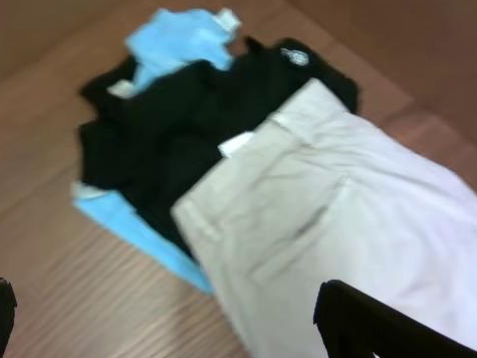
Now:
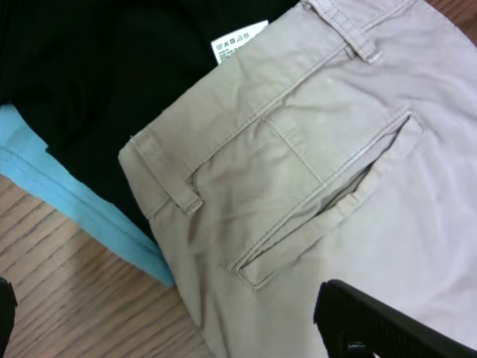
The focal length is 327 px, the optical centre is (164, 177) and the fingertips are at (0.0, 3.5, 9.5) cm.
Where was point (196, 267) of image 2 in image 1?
[223, 274]
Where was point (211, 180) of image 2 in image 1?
[226, 222]
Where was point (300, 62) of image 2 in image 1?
[271, 152]
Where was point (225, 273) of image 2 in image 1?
[240, 276]
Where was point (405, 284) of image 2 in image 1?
[368, 285]
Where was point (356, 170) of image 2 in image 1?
[314, 210]
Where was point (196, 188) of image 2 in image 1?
[218, 227]
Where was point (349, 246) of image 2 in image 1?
[321, 260]
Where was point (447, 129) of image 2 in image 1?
[374, 182]
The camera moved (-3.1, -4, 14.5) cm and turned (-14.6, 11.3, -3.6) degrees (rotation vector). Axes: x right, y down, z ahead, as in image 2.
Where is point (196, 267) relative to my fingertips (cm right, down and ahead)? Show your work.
Same point in image 1: (223, 274)
Lens distortion: small
Corrected for the turn = (223, 274) rotated by (14.6, -11.3, 3.6) degrees = (153, 188)
Parallax in y = 188 − 267 = -79 px
Pixels from centre = 188 − 177 = 11 px
Depth = (focal length × move down − pixels from centre × move ahead) / parallax = (327 × (-4) − 11 × 14.5) / (-79) = (-1308 − 159.5) / (-79) = -1467.5 / (-79) = 18.6 cm
Right of the camera = (x − centre x) × depth / focal length = (196 − 164) × 18.6 / 327 = 1.8 cm
Down from the camera = (y − centre y) × depth / focal length = (267 − 177) × 18.6 / 327 = 5.1 cm
Offset = (right, down, depth) − fingertips = (1.8, 5.1, 18.6) − (0.0, 3.5, 9.5) = (1.8, 1.6, 9.1) cm
If I closed now, would that point be between the fingertips? no
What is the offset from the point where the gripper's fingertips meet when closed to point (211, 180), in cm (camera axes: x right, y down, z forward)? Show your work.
Same point in image 1: (226, 222)
Lens distortion: small
Corrected for the turn = (226, 222) rotated by (14.6, -11.3, 3.6) degrees = (160, 140)
Parallax in x = 160 − 211 = -51 px
Pixels from centre = 160 − 164 = -4 px
Depth = (focal length × move right − pixels from centre × move ahead) / parallax = (327 × (-3.1) − (-4) × 14.5) / (-51) = (-1013.7 − (-58)) / (-51) = -955.7 / (-51) = 18.7 cm
Right of the camera = (x − centre x) × depth / focal length = (211 − 164) × 18.7 / 327 = 2.7 cm
Down from the camera = (y − centre y) × depth / focal length = (180 − 177) × 18.7 / 327 = 0.2 cm
Offset = (right, down, depth) − fingertips = (2.7, 0.2, 18.7) − (0.0, 3.5, 9.5) = (2.7, -3.3, 9.2) cm
If I closed now, would that point be between the fingertips? no
